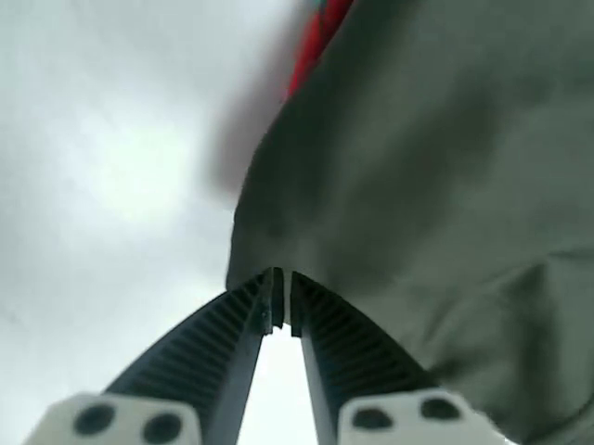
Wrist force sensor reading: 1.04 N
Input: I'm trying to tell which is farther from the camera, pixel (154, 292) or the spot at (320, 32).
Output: pixel (154, 292)
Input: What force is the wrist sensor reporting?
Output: The wrist sensor is reporting 1.04 N.
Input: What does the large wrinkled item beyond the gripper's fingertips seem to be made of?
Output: It seems to be made of soft fabric.
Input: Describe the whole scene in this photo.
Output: A gripper with two dark, ribbed fingers reaches up from the bottom edge toward a dark grey-green piece of cloth on a plain white surface. The cloth has some folds and shadows and fills most of the right side. A bit of something bright red shows at the cloth's edge near the top.
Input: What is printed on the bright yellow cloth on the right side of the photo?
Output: The cloth is dark grey-green, not yellow.
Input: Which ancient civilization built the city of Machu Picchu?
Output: Machu Picchu was built by the Inca.
